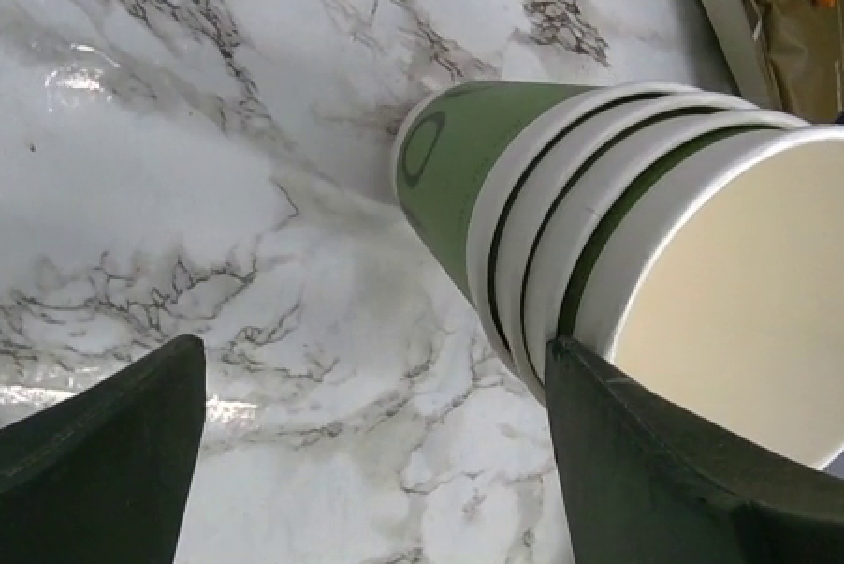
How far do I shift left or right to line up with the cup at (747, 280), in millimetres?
Right by 88 mm
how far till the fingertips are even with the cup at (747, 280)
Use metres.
0.027 m
